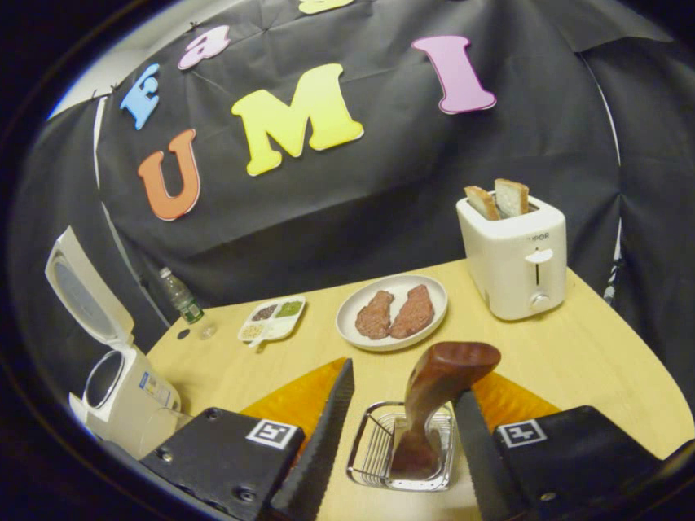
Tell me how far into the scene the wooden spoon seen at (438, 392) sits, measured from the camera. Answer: Its depth is about 9.3 centimeters.
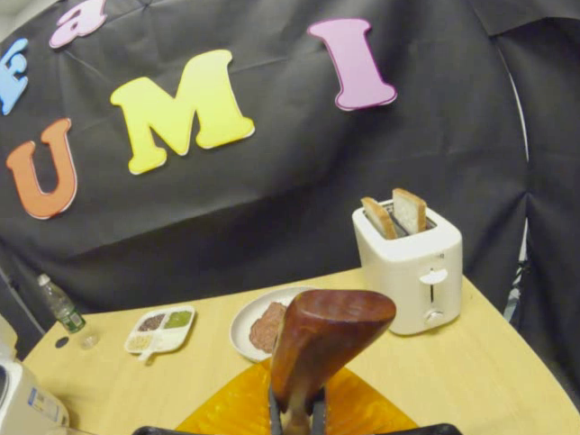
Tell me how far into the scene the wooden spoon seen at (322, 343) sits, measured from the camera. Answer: Its depth is about 6.7 centimeters.
